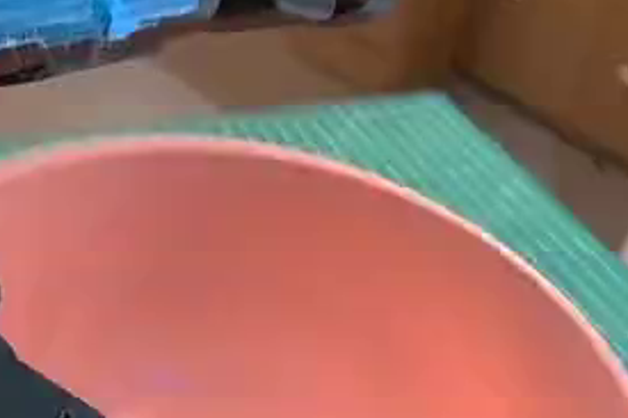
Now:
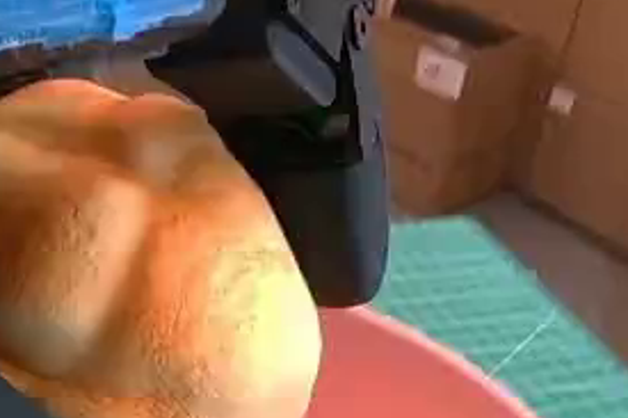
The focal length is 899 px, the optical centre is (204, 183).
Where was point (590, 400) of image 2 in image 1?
[560, 260]
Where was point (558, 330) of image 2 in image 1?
[527, 198]
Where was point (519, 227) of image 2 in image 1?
[470, 110]
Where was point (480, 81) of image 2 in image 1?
out of view
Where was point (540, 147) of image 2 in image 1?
[490, 31]
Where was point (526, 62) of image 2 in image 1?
out of view
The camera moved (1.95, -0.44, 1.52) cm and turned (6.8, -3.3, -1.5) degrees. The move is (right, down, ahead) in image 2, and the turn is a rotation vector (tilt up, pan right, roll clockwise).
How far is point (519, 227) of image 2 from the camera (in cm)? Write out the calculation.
Same point in image 1: (470, 110)
Lens distortion: small
Corrected for the turn = (470, 110) rotated by (-6.8, 3.3, 1.5) degrees = (527, 224)
Disparity in x = 527 − 519 = 8 px, too small to triangulate
Depth by eye ≈ 181.0 cm
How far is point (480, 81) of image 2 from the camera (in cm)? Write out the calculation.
Same point in image 1: out of view, so can't triangulate
Depth by eye ≈ 171.5 cm
